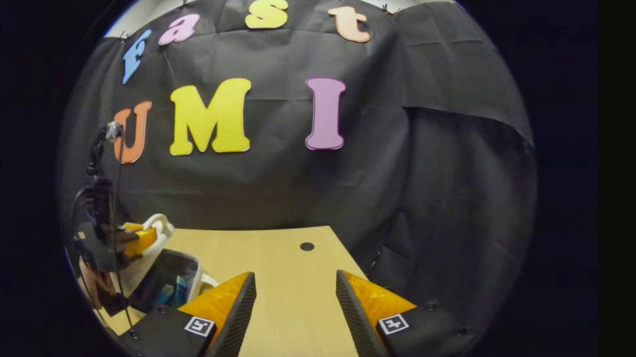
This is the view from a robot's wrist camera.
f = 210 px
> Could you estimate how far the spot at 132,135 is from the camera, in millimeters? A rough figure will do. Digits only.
634
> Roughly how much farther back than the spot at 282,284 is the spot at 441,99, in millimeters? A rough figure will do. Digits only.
248
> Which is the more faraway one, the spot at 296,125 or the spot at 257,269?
spot at 296,125
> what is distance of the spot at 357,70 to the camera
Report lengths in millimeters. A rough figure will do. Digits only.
805
